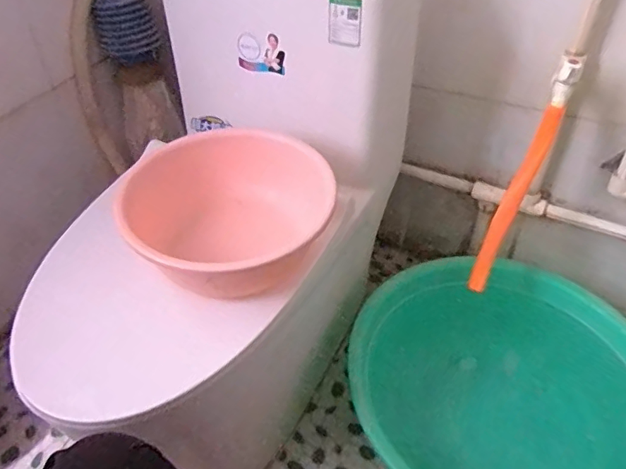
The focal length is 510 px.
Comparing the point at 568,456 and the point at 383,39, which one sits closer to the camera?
the point at 383,39

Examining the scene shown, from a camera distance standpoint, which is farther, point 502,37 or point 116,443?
point 502,37

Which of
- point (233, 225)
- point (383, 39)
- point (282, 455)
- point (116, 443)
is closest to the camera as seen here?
point (116, 443)

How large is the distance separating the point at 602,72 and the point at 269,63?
1.749ft

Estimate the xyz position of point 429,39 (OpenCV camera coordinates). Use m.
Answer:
(0.214, -0.362, 0.940)

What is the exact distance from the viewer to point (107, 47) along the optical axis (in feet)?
3.46

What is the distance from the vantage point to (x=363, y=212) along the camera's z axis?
2.719 feet

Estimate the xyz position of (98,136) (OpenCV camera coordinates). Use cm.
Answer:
(-50.2, -22.9, 114.5)

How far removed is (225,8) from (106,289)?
0.44 metres

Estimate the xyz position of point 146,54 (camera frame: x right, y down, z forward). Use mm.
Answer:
(-376, -407, 1100)

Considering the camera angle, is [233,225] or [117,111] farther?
[117,111]

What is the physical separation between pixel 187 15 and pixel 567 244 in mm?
846

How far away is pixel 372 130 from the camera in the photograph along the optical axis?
0.78 m

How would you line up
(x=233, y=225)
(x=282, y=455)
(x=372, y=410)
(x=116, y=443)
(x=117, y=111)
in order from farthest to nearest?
(x=117, y=111), (x=282, y=455), (x=372, y=410), (x=233, y=225), (x=116, y=443)

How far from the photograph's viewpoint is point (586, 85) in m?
0.86

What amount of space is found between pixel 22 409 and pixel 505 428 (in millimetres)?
906

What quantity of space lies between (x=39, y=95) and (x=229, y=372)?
81.4cm

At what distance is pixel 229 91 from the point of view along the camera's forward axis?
85.1 cm

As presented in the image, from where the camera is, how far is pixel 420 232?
3.968 ft

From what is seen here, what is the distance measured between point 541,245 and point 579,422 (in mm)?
379

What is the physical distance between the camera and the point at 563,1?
857 millimetres

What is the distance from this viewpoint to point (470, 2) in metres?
0.89

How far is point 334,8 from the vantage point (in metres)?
0.66
